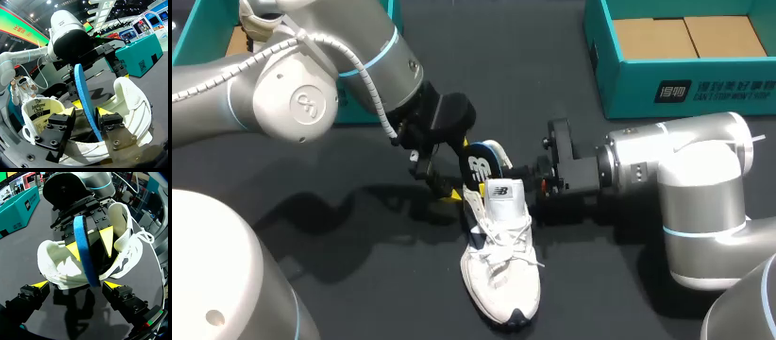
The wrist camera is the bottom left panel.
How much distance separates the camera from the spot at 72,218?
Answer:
12.6 cm.
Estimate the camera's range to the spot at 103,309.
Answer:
15.2 cm.
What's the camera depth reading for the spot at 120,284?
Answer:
18.7 cm.
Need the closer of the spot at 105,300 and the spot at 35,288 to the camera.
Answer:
The spot at 35,288.
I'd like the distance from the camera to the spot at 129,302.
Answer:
4.6 cm.
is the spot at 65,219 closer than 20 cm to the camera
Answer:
Yes.
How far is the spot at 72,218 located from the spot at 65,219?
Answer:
1.4 cm.
